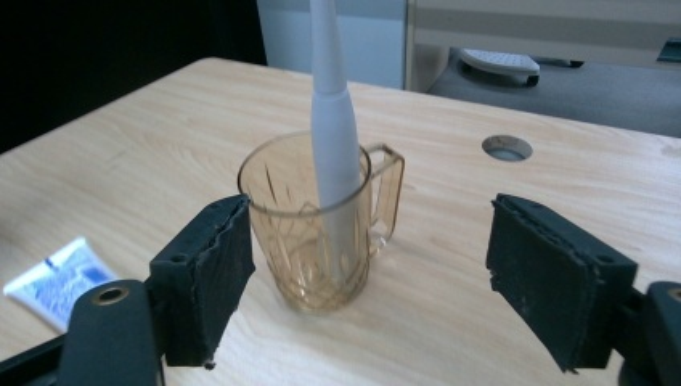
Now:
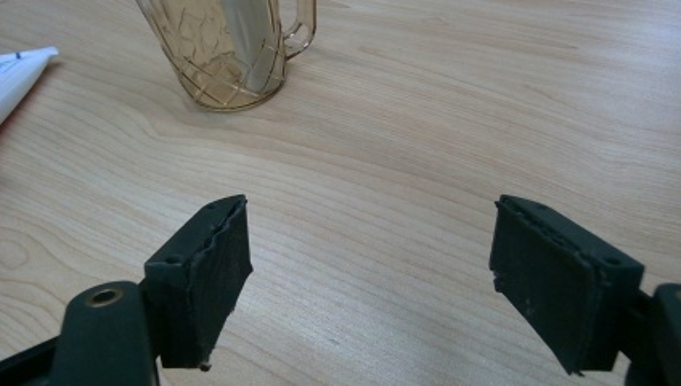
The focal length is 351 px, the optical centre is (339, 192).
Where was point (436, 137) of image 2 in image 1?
[519, 359]
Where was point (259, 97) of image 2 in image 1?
[345, 297]
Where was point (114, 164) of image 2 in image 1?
[217, 370]
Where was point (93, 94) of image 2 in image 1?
hidden
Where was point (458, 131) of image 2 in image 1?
[541, 352]
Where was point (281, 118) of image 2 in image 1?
[368, 323]
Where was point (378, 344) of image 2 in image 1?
out of view
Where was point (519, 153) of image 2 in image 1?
out of view
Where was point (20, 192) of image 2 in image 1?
out of view
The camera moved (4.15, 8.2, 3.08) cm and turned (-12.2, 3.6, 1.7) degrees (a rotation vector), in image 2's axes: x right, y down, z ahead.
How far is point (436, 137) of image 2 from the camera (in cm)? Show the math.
Same point in image 1: (519, 359)
Lens distortion: small
With the camera's turn undone = (519, 359) rotated by (12.2, -3.6, -1.7) degrees = (484, 267)
Shift in y = 267 - 137 = 130 px
Pixels from centre = 267 - 192 = 75 px
Depth = (focal length * move down - pixels from centre * move ahead) / shift = (351 * 8.2 - 75 * 3.08) / 130 = (2878.2 - 231) / 130 = 2647.2 / 130 = 20.4 cm
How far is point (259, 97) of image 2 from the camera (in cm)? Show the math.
Same point in image 1: (345, 297)
Lens distortion: small
With the camera's turn undone = (345, 297) rotated by (12.2, -3.6, -1.7) degrees = (325, 219)
Shift in y = 219 - 97 = 122 px
Pixels from centre = 219 - 192 = 27 px
Depth = (focal length * move down - pixels from centre * move ahead) / shift = (351 * 8.2 - 27 * 3.08) / 122 = (2878.2 - 83.16) / 122 = 2795.04 / 122 = 22.9 cm
